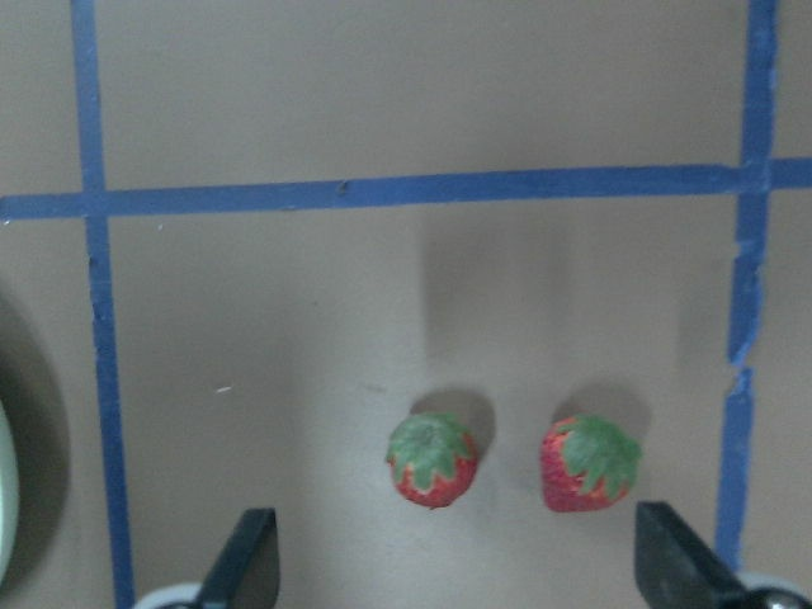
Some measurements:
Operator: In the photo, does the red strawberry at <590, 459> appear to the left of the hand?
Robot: No
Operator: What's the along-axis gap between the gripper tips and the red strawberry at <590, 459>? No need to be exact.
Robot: The forward distance from the fingertips along the approach axis to the red strawberry at <590, 459> is 1 in.
